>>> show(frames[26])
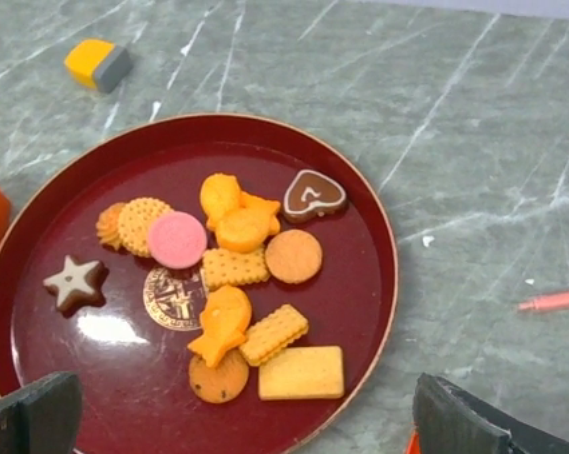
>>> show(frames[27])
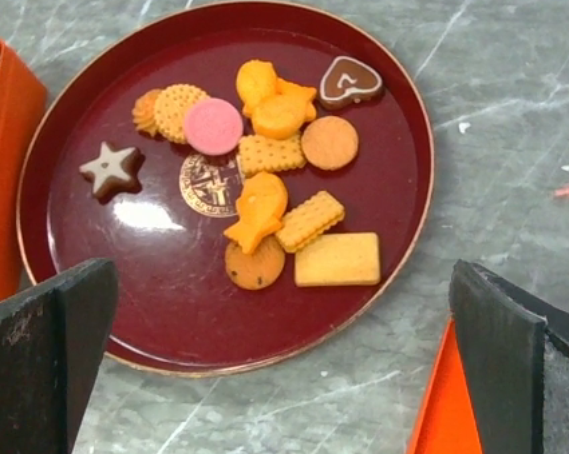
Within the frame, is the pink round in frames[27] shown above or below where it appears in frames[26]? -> above
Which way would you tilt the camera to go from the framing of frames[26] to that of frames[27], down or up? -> down
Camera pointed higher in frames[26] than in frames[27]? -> yes
